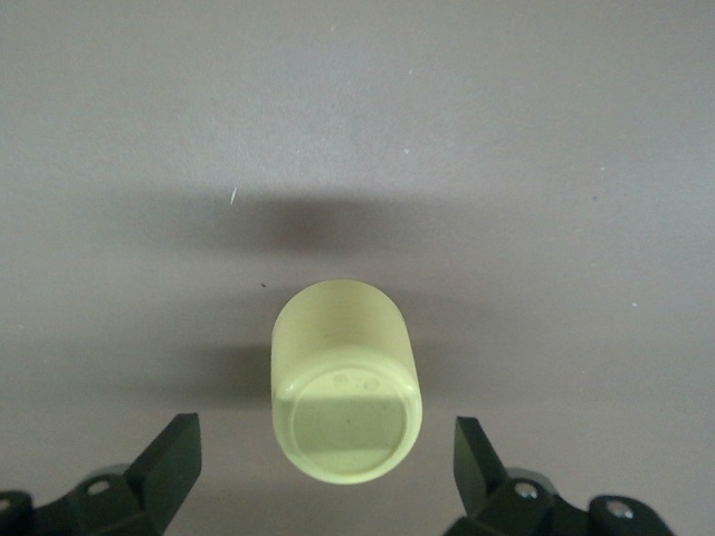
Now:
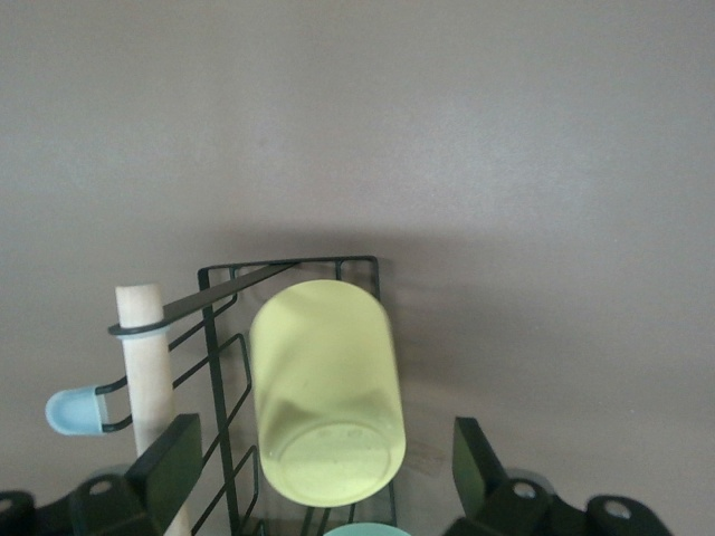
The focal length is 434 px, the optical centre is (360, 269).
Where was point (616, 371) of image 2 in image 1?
[57, 482]
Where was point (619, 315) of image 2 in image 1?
[46, 418]
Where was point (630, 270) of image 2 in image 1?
[47, 365]
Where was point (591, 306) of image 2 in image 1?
[8, 410]
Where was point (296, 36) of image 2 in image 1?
out of view
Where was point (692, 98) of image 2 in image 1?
[74, 158]
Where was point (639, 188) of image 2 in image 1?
[35, 266]
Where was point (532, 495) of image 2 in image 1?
on the gripper
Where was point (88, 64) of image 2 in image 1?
out of view
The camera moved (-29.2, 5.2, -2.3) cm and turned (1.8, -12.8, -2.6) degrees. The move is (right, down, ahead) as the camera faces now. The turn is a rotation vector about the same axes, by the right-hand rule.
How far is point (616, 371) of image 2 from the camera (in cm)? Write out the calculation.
Same point in image 1: (57, 482)
Lens distortion: small
Corrected for the turn = (57, 482) rotated by (-1.8, 12.8, 2.6) degrees = (172, 462)
Disparity in x = 172 - 616 = -444 px
Pixels from centre = 172 - 360 = -188 px
Depth = (focal length * move right - pixels from centre * move ahead) / disparity = (434 * (-29.2) - (-188) * (-2.3)) / (-444) = (-12672.8 - 432.4) / (-444) = -13105.2 / (-444) = 29.5 cm
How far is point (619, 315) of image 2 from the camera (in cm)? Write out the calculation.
Same point in image 1: (46, 418)
Lens distortion: small
Corrected for the turn = (46, 418) rotated by (-1.8, 12.8, 2.6) degrees = (167, 403)
Disparity in x = 167 - 619 = -452 px
Pixels from centre = 167 - 360 = -193 px
Depth = (focal length * move right - pixels from centre * move ahead) / disparity = (434 * (-29.2) - (-193) * (-2.3)) / (-452) = (-12672.8 - 443.9) / (-452) = -13116.7 / (-452) = 29.0 cm
